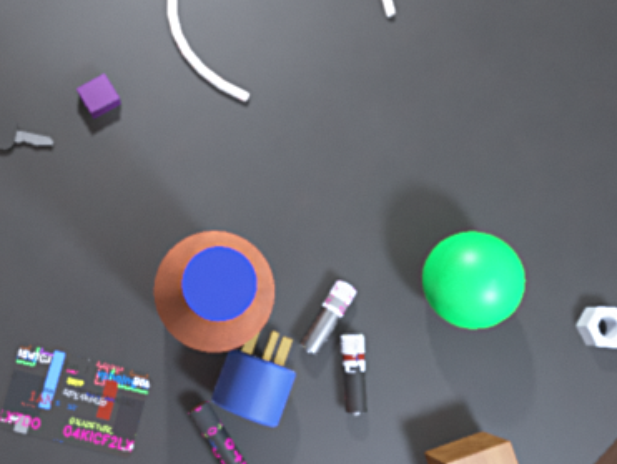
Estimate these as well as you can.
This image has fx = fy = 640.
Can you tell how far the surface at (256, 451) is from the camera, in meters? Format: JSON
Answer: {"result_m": 0.412}
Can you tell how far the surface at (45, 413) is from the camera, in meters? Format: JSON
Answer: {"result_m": 0.390}
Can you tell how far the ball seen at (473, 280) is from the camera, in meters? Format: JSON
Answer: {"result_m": 0.393}
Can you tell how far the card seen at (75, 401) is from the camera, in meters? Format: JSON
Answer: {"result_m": 0.394}
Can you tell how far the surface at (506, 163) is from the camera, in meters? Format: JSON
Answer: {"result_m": 0.475}
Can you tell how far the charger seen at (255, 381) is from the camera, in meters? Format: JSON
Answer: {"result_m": 0.375}
